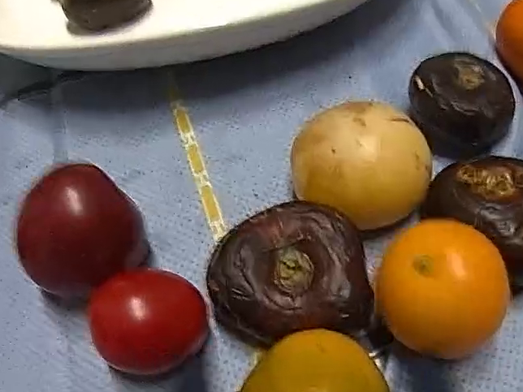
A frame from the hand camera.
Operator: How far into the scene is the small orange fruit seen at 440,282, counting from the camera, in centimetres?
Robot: Estimated at 11.2 centimetres.
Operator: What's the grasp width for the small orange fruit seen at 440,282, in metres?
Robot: Something like 0.033 metres.
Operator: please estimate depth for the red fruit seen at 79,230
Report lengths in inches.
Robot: Estimated at 4.7 inches.
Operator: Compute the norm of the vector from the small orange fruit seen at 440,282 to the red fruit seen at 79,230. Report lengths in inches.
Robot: approx 3.5 inches
